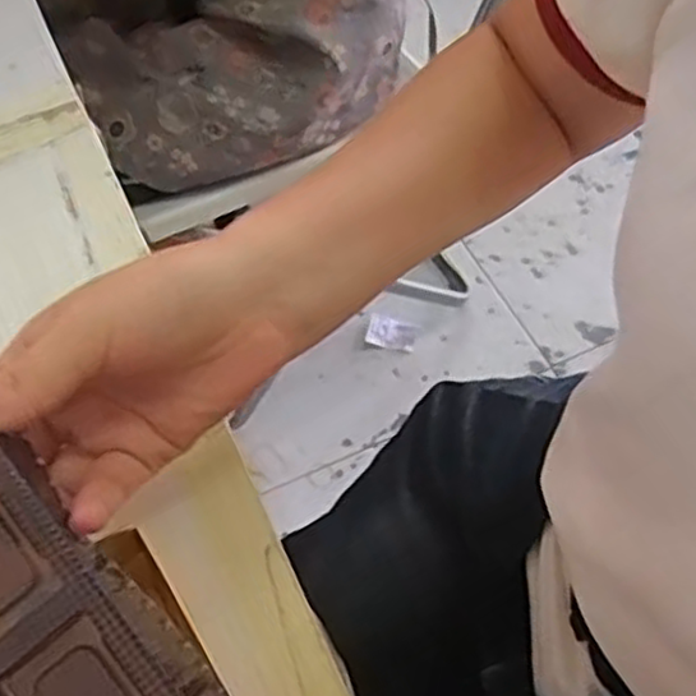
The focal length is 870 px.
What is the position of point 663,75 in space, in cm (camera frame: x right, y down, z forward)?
(9.9, -8.5, 27.7)

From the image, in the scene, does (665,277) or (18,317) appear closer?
(665,277)

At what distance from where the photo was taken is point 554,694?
40.3 cm

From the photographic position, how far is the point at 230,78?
78.1 centimetres

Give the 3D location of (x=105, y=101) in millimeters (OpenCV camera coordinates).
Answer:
(-210, -213, 764)

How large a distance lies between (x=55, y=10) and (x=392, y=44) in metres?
0.335

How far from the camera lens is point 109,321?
0.269 meters

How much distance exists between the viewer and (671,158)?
0.873ft

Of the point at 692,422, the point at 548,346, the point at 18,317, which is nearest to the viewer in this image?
the point at 692,422

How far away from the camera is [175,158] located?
31.04 inches

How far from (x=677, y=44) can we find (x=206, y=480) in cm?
21.9

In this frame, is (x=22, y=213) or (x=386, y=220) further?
(x=22, y=213)

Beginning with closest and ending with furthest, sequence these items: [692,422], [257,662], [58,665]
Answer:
[58,665] < [692,422] < [257,662]

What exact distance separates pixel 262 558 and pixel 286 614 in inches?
0.89

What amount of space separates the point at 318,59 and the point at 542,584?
522mm

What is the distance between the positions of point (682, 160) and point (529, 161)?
131 millimetres

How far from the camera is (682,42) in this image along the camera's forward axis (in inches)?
10.54

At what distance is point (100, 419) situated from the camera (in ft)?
0.971

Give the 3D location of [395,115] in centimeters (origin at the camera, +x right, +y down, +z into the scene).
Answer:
(2.0, -9.7, 36.8)

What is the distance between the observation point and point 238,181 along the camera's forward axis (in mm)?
825

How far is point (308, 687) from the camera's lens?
11.40 inches

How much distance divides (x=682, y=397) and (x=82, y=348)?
185 mm

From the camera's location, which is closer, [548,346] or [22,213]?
[22,213]
